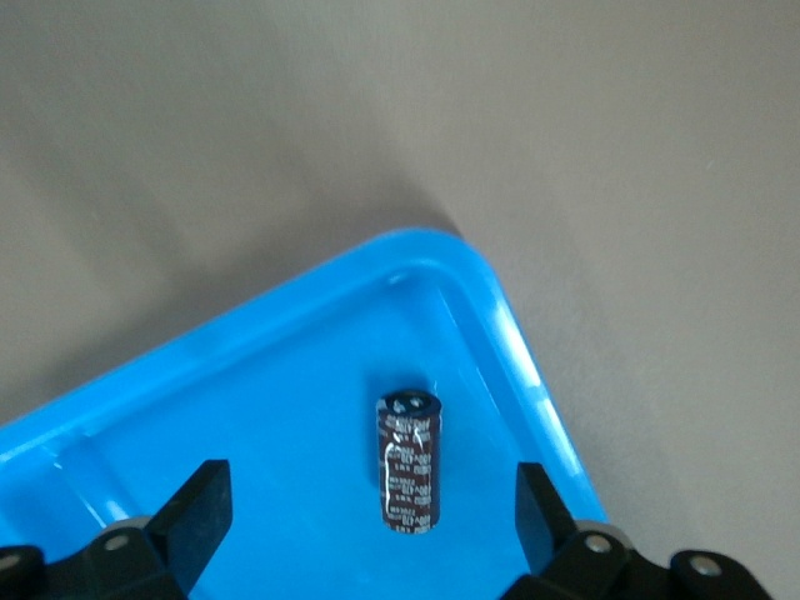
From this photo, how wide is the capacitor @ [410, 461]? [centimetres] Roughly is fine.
My estimate is 3 centimetres.
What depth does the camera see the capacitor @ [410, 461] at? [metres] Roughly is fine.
The depth is 0.21 metres.
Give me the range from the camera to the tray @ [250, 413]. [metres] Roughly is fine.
0.24 metres.
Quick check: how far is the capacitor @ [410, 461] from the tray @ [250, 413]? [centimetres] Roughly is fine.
It's about 8 centimetres.
